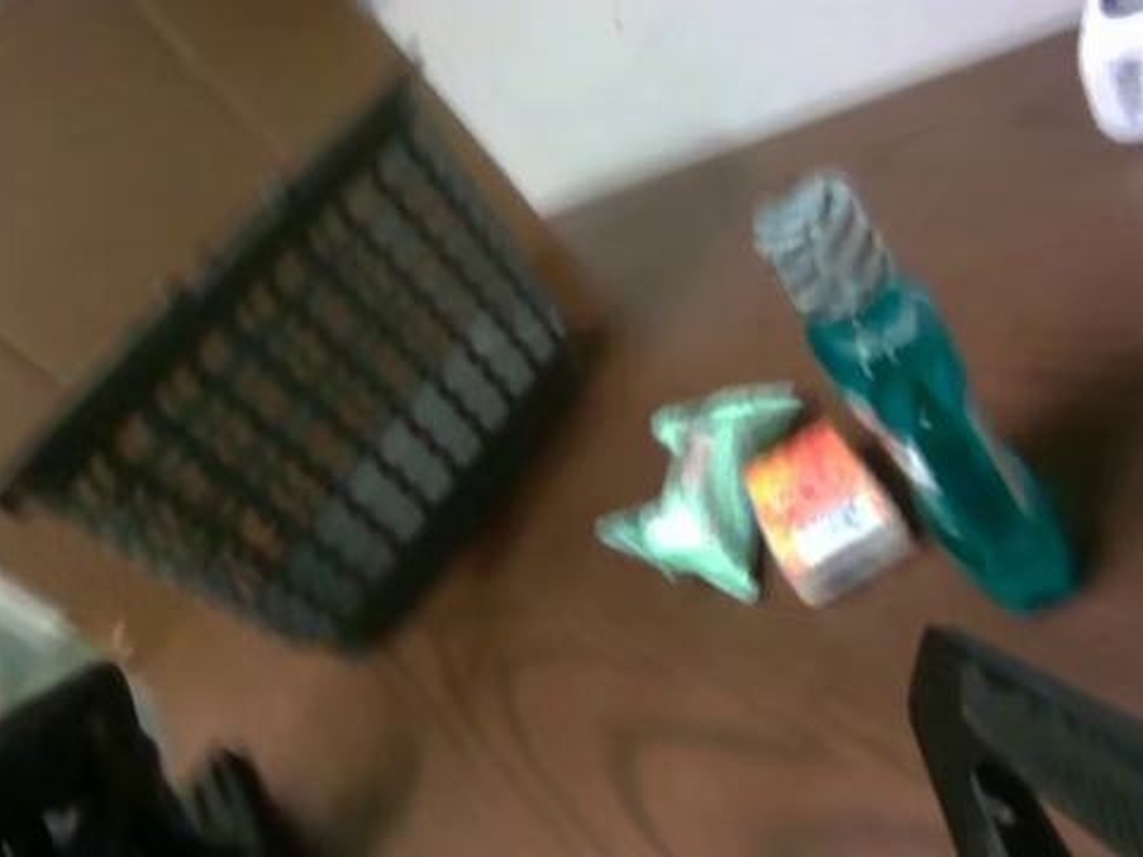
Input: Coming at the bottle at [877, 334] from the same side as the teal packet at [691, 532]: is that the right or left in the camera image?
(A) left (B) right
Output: A
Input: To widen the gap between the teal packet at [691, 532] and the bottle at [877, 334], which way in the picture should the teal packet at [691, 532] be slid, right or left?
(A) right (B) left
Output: B
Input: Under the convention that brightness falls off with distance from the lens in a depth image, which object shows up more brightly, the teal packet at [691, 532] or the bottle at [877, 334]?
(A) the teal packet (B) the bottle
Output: B
